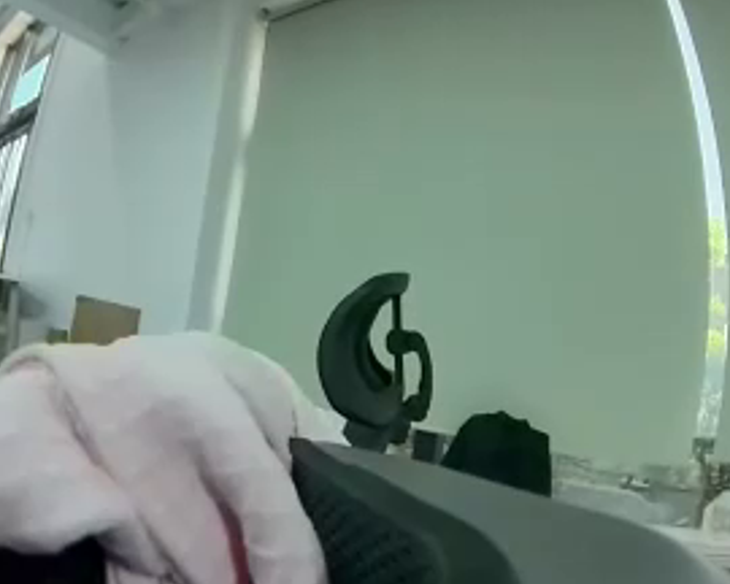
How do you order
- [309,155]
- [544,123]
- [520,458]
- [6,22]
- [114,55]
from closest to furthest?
[520,458]
[544,123]
[309,155]
[114,55]
[6,22]

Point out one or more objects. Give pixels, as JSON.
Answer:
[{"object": "chair", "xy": [377, 347]}, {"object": "pink clothing", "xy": [114, 466]}]

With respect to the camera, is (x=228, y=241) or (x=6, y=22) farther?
(x=6, y=22)

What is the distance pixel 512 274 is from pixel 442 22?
1.022 m

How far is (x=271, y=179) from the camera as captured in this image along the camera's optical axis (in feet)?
5.700

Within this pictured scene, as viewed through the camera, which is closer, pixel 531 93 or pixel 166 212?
pixel 531 93

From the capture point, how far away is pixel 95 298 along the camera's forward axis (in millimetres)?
1889

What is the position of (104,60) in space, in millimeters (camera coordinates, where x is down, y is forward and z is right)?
(-1637, 2188, -1777)

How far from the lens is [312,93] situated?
5.538ft

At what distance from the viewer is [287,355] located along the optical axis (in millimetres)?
1631

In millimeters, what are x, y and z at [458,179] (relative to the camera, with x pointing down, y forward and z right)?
(-384, 1424, 335)

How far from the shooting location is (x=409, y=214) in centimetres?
148.5

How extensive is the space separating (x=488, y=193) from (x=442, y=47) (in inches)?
24.67

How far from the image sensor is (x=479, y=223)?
1.391 metres

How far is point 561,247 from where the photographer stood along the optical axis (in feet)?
4.227

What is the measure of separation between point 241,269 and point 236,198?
333mm

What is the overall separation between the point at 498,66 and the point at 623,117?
465mm

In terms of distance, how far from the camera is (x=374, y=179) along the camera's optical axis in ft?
5.081
